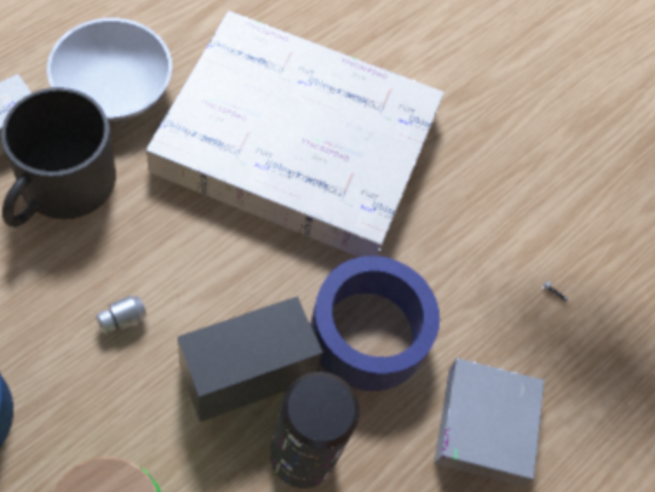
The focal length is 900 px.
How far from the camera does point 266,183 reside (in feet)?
2.592

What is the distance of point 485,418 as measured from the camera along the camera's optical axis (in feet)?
2.388

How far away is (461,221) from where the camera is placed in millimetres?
840

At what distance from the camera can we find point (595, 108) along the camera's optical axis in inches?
36.14

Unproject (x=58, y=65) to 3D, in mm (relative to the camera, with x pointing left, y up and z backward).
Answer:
(255, 171, -838)

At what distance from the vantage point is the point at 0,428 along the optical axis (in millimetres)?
679

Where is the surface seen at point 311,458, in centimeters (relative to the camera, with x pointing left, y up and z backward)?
(1.1, -14.6, -62.1)

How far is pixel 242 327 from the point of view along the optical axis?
692 mm

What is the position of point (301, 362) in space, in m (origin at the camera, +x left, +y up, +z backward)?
(0.020, -0.090, -0.692)

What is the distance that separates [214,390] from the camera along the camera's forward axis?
667 millimetres

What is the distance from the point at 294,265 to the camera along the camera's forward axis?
80.0 centimetres

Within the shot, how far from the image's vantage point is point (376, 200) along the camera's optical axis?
0.795 metres
